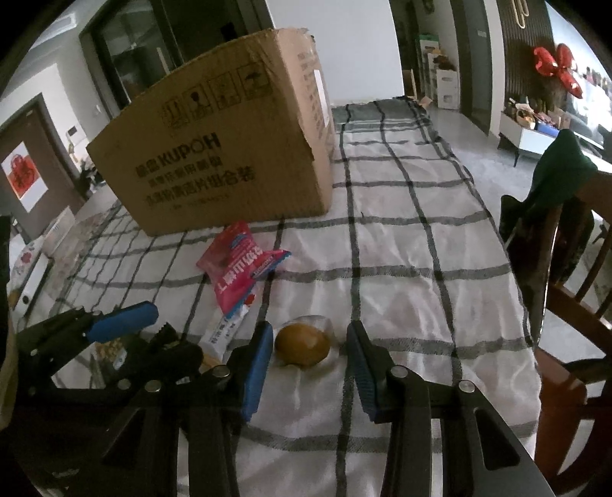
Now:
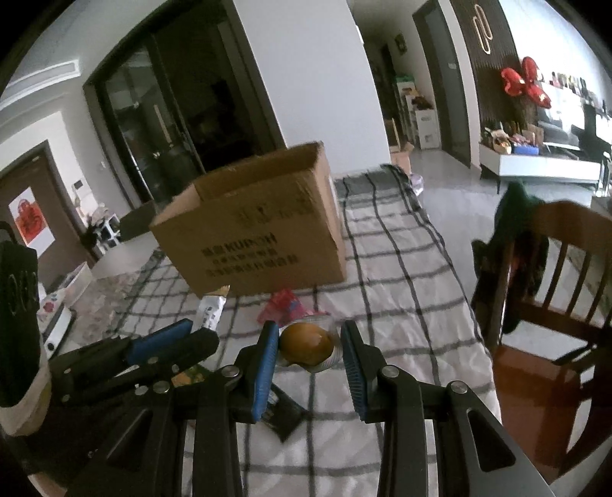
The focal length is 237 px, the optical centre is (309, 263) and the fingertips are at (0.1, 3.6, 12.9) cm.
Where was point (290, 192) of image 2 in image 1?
[237, 65]
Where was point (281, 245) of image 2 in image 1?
[227, 151]
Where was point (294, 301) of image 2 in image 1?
[242, 234]
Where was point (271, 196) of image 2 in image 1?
[210, 75]
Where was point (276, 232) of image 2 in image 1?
[219, 131]
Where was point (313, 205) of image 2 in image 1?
[273, 82]
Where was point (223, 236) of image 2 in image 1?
[155, 145]
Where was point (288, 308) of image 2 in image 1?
[231, 243]
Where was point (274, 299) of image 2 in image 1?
[222, 233]
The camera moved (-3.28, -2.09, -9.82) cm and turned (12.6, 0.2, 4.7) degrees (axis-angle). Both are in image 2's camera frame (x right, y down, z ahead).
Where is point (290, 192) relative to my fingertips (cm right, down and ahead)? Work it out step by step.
In image 1: (237, 65)
Lens distortion: too large to triangulate
Estimated depth: about 21.6 cm
Right of the camera: about -1.8 cm
Down from the camera: about -6.7 cm
Offset = (right, down, depth) - fingertips = (-1.8, -6.7, 21.6) - (0.1, 3.6, 12.9) = (-1.9, -10.3, 8.7) cm
Between the fingers? no
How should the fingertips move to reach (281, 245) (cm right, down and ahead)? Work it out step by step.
In image 1: (227, 151)
Lens distortion: too large to triangulate
Estimated depth: about 26.1 cm
Right of the camera = (x - centre x) * depth / focal length = (281 - 309) * 26.1 / 237 = -3.1 cm
Down from the camera = (y - centre y) * depth / focal length = (245 - 263) * 26.1 / 237 = -2.0 cm
Offset = (right, down, depth) - fingertips = (-3.1, -2.0, 26.1) - (0.1, 3.6, 12.9) = (-3.2, -5.6, 13.2) cm
Between the fingers? no
